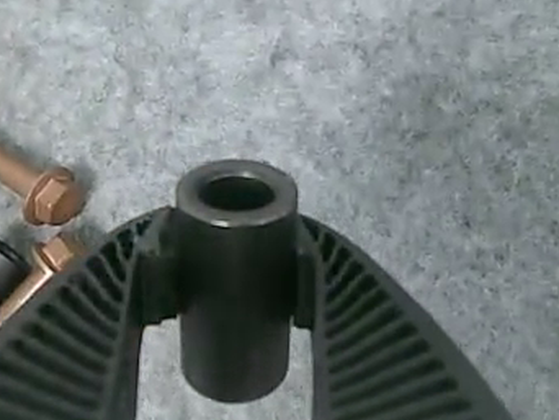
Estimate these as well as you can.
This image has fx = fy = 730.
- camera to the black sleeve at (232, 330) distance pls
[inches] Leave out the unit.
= 4.8
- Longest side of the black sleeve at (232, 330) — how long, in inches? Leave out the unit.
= 1.7
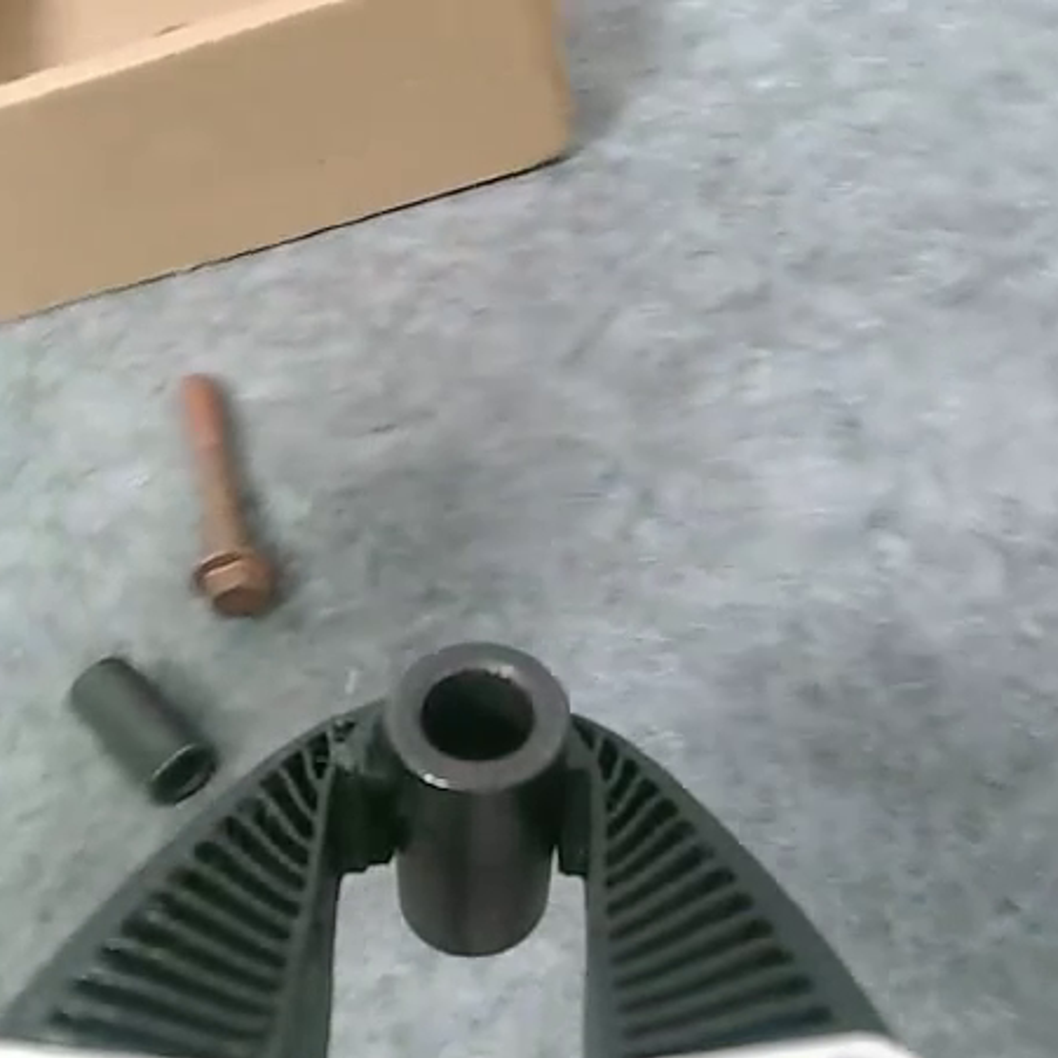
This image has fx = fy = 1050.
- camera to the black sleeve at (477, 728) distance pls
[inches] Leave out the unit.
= 4.5
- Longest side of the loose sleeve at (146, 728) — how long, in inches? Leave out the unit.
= 1.5
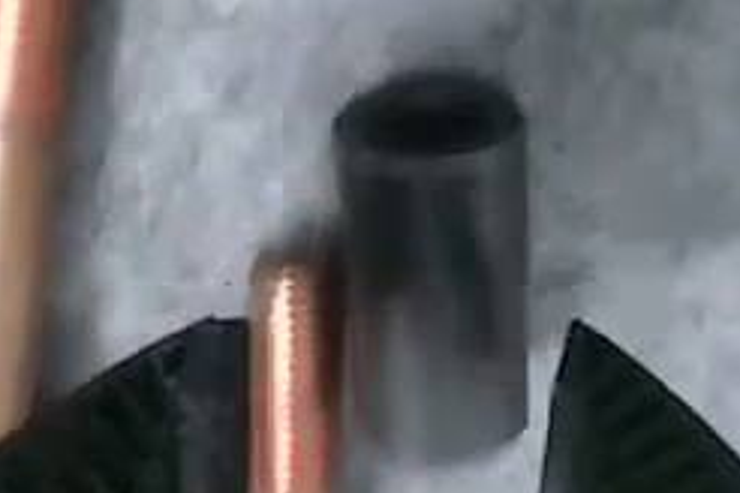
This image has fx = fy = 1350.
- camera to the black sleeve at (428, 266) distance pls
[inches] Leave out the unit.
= 4.9
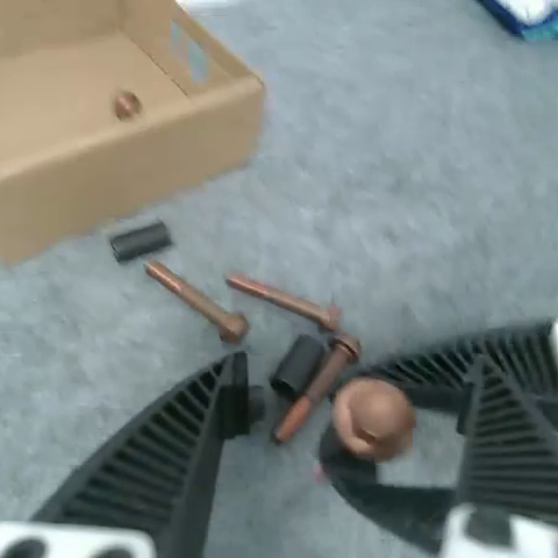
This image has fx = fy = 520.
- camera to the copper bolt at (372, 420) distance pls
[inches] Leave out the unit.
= 4.9
